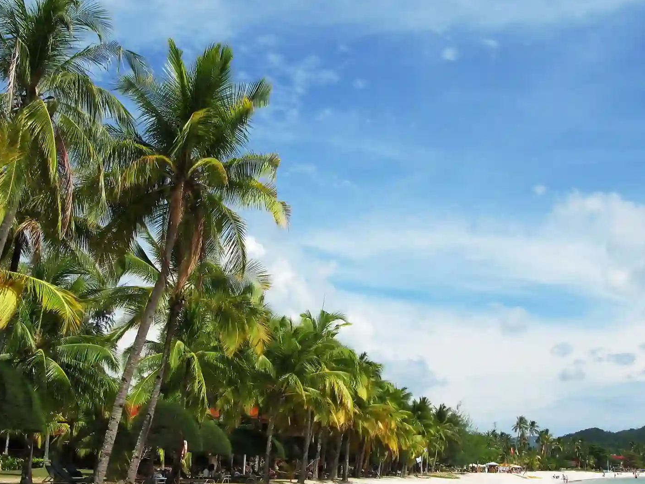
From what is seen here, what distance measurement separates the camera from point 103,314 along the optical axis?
2550cm

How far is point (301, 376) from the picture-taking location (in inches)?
1156

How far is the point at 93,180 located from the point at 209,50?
4.28 m

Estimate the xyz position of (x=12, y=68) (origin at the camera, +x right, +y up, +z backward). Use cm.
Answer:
(-597, 333, -1375)

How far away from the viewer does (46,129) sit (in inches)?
536

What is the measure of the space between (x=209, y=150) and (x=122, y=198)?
8.10ft

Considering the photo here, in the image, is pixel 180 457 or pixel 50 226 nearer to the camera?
pixel 50 226

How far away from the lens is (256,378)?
93.4 feet

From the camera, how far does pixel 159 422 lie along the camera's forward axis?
22.4 m

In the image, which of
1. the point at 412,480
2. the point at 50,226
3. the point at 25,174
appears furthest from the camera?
the point at 412,480

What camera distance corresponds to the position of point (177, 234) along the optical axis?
60.4 ft

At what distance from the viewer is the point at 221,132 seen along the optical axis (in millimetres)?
17708

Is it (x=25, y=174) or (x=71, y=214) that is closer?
(x=25, y=174)

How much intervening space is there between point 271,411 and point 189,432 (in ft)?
23.9

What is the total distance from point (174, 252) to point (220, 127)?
12.1 ft

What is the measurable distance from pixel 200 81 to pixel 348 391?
18.6m

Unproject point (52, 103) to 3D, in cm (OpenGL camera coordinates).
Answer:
(-578, 295, -1526)

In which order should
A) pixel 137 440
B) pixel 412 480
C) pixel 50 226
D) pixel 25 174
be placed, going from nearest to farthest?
pixel 25 174
pixel 50 226
pixel 137 440
pixel 412 480

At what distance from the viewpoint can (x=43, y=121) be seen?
44.6ft

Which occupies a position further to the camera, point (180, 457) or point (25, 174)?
point (180, 457)

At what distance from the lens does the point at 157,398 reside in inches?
756

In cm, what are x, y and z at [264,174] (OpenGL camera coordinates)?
(-150, 174, -1845)

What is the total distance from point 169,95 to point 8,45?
161 inches
